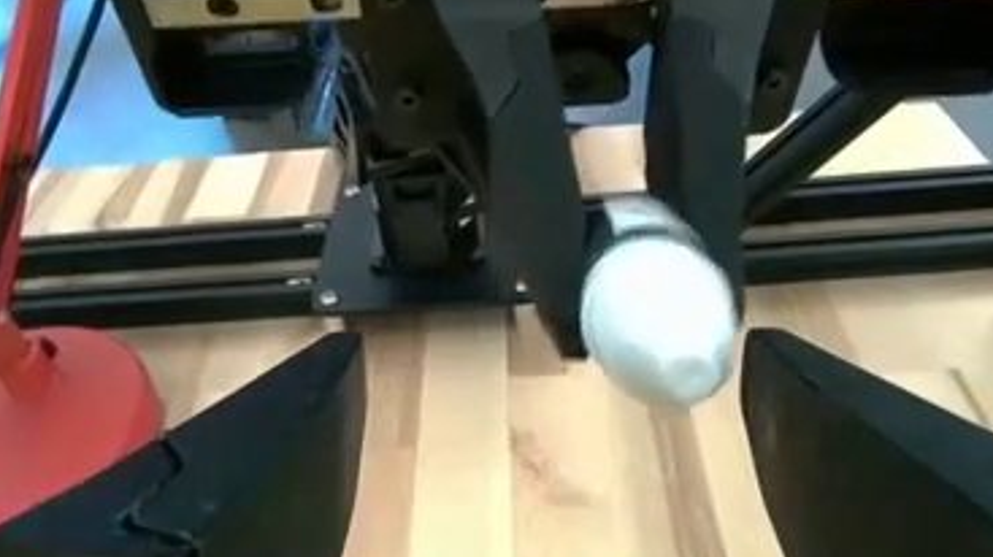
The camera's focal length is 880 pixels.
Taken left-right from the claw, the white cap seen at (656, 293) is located 0.010 metres to the right.
